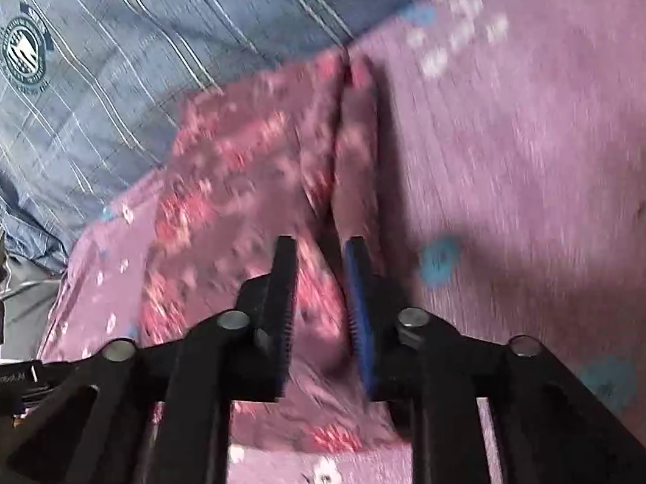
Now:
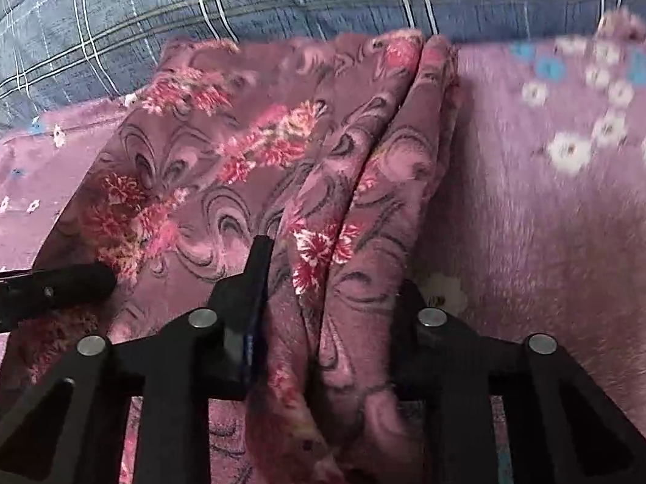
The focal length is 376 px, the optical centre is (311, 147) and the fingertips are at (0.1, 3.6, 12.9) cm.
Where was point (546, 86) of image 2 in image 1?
[423, 29]
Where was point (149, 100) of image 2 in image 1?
[176, 152]
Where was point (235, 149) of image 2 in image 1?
[240, 165]
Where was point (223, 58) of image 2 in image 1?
[215, 103]
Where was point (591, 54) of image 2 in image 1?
out of view
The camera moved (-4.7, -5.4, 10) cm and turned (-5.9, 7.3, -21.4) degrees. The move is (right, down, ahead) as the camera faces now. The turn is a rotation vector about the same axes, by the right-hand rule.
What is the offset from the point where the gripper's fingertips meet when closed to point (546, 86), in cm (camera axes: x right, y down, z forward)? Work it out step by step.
Match in image 1: (423, 29)
Lens distortion: too large to triangulate
Estimated depth ≈ 18.2 cm
Right of the camera ≈ 13.4 cm
Down from the camera ≈ -3.5 cm
Offset = (right, down, depth) - fingertips = (13.4, -3.5, 18.2) - (0.1, 3.6, 12.9) = (13.3, -7.1, 5.3) cm
Between the fingers? no
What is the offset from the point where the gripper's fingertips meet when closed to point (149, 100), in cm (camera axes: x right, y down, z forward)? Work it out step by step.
Match in image 1: (176, 152)
Lens distortion: small
With the camera's turn undone = (176, 152) rotated by (5.9, -7.3, 21.4) degrees = (134, 51)
Disparity in y = 51 - 100 = -49 px
Pixels from centre = 51 - 147 = -96 px
Depth = (focal length · move down - pixels from centre · move ahead) / disparity = (376 · (-5.4) - (-96) · 10) / (-49) = (-2030.4 - (-960)) / (-49) = -1070.4 / (-49) = 21.8 cm
Right of the camera ≈ -10.1 cm
Down from the camera ≈ -2.9 cm
Offset = (right, down, depth) - fingertips = (-10.1, -2.9, 21.8) - (0.1, 3.6, 12.9) = (-10.2, -6.5, 8.9) cm
Between the fingers? no
